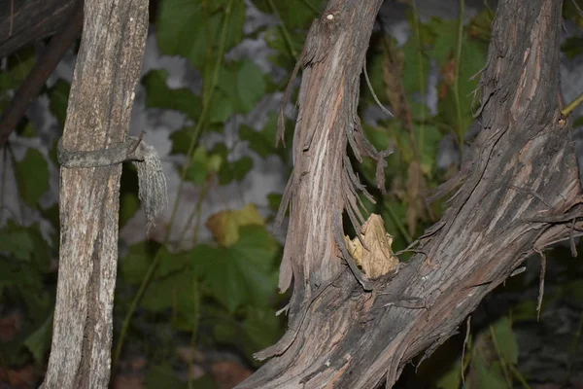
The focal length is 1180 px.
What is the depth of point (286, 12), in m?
1.339
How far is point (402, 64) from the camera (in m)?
1.305
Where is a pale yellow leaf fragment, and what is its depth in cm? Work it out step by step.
Position in the image: (375, 248)
Endpoints: (368, 217), (380, 275)
Size in pixels = sqrt((380 - 368)^2 + (275 - 217)^2) = 59 px
Physical size ≈ 4.9 cm
Distance from the camera = focal length * physical size / size in pixels = 1180 * 4.9 / 59 = 98.0 cm
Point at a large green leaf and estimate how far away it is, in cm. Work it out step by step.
Position in the image: (238, 269)
Endpoints: (202, 277), (272, 262)
Size in pixels = sqrt((272 - 202)^2 + (277 - 262)^2) = 72 px
Physical size ≈ 7.9 cm
Distance from the camera = focal length * physical size / size in pixels = 1180 * 7.9 / 72 = 129.5 cm
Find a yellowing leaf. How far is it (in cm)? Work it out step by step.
Position in the image: (233, 223)
Endpoints: (212, 231), (258, 212)
Size in pixels = sqrt((258 - 212)^2 + (231 - 212)^2) = 50 px
Physical size ≈ 6.3 cm
Distance from the camera = focal length * physical size / size in pixels = 1180 * 6.3 / 50 = 148.7 cm
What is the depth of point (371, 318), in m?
0.965
